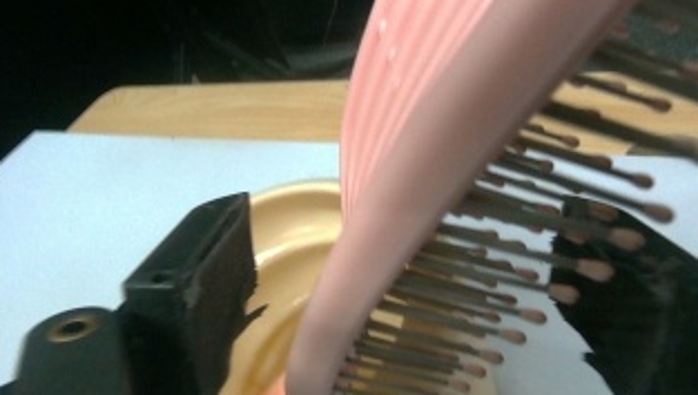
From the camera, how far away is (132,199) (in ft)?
1.178

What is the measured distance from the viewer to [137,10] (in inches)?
51.86

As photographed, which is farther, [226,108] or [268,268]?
[226,108]

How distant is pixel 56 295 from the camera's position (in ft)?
1.023

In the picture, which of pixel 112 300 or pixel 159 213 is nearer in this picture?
pixel 112 300

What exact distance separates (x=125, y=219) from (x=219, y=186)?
0.073 m

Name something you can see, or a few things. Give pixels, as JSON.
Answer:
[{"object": "pink hairbrush", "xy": [440, 159]}]

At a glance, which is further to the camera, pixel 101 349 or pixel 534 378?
pixel 534 378

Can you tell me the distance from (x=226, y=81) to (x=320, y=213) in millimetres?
1435

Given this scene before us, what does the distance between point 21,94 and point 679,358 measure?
1296 millimetres

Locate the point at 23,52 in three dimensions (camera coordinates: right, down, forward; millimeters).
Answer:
(-718, -320, 1072)

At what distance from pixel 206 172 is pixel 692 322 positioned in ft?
1.065

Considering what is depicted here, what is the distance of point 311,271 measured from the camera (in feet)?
0.579

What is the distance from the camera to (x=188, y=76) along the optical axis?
56.91 inches

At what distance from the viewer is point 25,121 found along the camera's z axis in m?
1.094

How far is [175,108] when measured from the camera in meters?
0.476

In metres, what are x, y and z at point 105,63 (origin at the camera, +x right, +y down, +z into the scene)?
(-0.631, -0.348, 1.263)

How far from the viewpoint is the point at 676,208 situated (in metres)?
0.219
